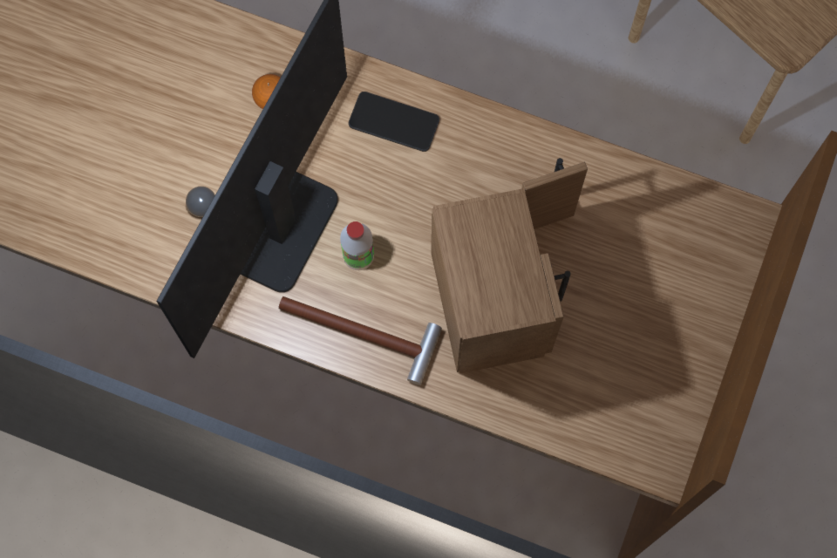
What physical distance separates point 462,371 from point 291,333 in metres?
0.316

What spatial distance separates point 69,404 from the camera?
2588mm

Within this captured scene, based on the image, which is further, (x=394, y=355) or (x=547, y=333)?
(x=394, y=355)

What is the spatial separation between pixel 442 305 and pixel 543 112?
1.194 meters

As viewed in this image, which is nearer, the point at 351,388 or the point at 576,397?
the point at 576,397

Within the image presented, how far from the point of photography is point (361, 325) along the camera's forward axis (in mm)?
2781

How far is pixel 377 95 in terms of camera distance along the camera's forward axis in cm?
292.2

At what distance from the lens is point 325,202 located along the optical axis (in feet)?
9.382

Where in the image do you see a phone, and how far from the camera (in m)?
(394, 121), 2.906 m

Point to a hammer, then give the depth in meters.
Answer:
[373,335], 2.773 meters

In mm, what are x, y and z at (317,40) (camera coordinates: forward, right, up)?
(2547, -165, 390)

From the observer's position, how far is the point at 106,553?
3.576m

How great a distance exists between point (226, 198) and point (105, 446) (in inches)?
31.85

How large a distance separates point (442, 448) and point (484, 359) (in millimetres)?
968

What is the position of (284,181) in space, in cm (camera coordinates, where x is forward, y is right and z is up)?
(264.5, -22.8, 16.5)

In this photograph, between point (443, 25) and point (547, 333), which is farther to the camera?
point (443, 25)

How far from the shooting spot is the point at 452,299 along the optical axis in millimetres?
2556

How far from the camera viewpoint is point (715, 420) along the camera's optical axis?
264.2 centimetres

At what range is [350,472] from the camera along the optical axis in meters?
2.201
